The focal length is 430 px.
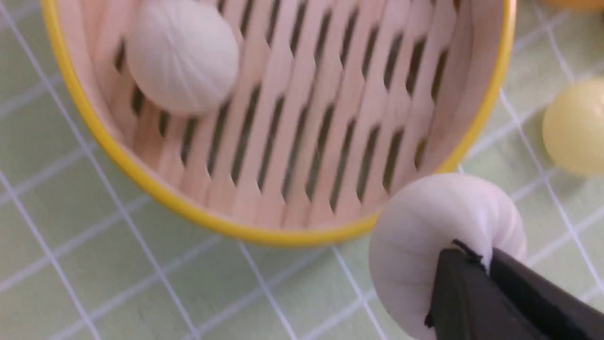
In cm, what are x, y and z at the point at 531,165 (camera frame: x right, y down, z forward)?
(15.0, -0.7, 28.3)

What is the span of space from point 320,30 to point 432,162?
9.6 centimetres

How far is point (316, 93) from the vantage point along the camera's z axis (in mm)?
242

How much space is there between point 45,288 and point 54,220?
3.9 cm

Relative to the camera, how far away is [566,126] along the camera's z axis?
0.844 ft

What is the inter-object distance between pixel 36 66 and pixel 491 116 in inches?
10.82

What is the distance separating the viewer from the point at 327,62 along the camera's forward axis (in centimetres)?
24.0

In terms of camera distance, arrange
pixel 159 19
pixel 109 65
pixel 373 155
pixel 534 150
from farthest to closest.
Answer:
pixel 534 150
pixel 373 155
pixel 109 65
pixel 159 19

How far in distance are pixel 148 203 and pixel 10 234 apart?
7.6 centimetres

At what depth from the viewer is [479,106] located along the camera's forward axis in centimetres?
21.1

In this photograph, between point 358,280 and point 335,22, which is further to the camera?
point 358,280

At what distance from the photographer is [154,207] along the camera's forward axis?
248 mm

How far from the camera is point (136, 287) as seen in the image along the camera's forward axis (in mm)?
247

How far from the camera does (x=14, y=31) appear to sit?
0.777ft

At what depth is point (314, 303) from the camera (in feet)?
0.847

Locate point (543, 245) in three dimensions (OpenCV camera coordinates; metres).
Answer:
(0.159, 0.047, 0.284)

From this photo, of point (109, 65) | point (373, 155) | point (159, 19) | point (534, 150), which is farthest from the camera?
point (534, 150)

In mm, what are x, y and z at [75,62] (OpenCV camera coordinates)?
(-99, -49, 186)

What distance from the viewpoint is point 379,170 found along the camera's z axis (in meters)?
0.243

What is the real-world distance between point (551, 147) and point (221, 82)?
208mm

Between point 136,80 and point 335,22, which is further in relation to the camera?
point 335,22

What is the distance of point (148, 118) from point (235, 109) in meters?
0.045

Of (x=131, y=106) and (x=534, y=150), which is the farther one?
(x=534, y=150)
